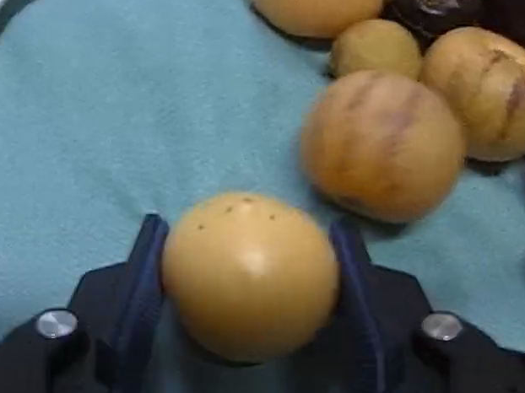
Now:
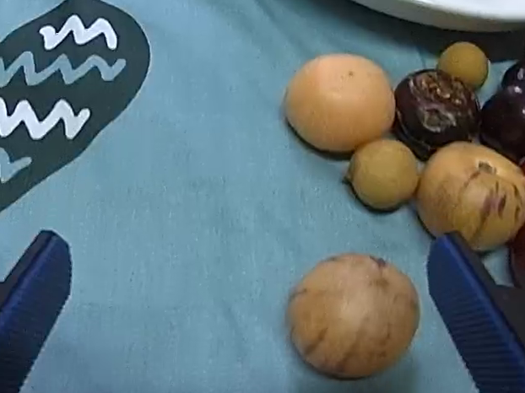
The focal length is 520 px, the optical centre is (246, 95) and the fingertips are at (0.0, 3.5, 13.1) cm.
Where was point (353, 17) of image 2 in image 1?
out of view
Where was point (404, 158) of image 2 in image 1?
[403, 40]
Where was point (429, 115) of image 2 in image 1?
out of view
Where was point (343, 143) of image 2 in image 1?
[323, 25]
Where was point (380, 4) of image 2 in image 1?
out of view
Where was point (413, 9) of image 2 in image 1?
out of view
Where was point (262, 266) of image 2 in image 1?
[223, 180]
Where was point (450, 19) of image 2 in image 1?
out of view
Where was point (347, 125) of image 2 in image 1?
out of view
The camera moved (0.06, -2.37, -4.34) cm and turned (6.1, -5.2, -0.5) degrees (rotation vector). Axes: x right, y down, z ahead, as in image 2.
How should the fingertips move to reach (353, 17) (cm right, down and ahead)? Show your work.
Match in image 1: out of view, so can't triangulate
Depth by eye: about 26.9 cm
Right of the camera = (x - centre x) * depth / focal length = (353 - 246) * 26.9 / 520 = 5.5 cm
Down from the camera = (y - centre y) * depth / focal length = (17 - 95) * 26.9 / 520 = -4.0 cm
From the fingertips = (right, down, depth) - fingertips = (5.5, -4.0, 26.9) - (0.0, 3.5, 13.1) = (5.5, -7.5, 13.8) cm
Would the fingertips close on that exact spot? no
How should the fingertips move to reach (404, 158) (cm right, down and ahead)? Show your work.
Match in image 1: (403, 40)
Lens distortion: small
Without the rotation = (403, 40) rotated by (-6.1, 5.2, 0.5) degrees = (455, 96)
Parallax in y = 96 - 158 = -62 px
Pixels from centre = 96 - 95 = 1 px
Depth = (focal length * move down - pixels from centre * move ahead) / parallax = (520 * (-2.37) - 1 * (-4.34)) / (-62) = (-1232.4 - (-4.34)) / (-62) = -1228.06 / (-62) = 19.8 cm
Right of the camera: about 6.2 cm
Down from the camera: about 2.5 cm
From the fingertips = (right, down, depth) - fingertips = (6.2, 2.5, 19.8) - (0.0, 3.5, 13.1) = (6.2, -1.0, 6.7) cm
Would the fingertips close on that exact spot? no
